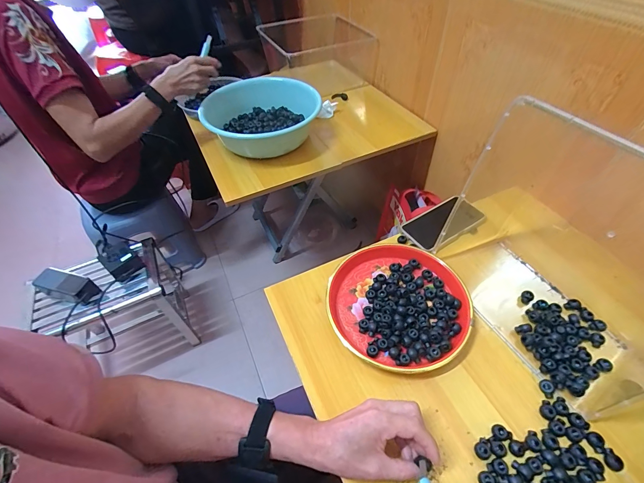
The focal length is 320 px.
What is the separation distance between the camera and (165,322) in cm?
100.7

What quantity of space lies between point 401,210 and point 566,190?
44.1 cm

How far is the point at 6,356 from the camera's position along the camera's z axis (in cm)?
24.9

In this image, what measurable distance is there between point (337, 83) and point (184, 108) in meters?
0.589

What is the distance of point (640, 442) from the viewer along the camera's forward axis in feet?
1.260

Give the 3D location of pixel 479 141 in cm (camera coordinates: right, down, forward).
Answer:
(37.7, -23.8, 75.6)

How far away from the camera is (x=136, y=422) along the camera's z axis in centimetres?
34.0

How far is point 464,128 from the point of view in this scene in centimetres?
77.7

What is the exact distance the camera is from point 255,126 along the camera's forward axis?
81.7 cm

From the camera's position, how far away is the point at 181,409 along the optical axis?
35.9 centimetres

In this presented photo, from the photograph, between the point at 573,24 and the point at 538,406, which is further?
the point at 573,24

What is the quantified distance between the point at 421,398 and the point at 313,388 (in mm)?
148

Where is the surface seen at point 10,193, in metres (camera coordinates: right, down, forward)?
(-1.707, -0.261, 1.725)

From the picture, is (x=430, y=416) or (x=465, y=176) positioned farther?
(x=465, y=176)

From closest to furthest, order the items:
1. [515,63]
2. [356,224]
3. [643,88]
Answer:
[643,88]
[515,63]
[356,224]

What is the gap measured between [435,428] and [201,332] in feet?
2.655

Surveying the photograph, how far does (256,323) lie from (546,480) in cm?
81.4

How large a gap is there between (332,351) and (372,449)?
0.158 metres

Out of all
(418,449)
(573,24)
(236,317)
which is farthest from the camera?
(236,317)

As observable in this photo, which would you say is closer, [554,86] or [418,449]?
[418,449]

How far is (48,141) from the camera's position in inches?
29.14

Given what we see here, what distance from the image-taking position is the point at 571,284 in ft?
1.752

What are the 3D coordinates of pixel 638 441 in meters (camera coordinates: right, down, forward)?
(0.387, 0.244, 0.385)
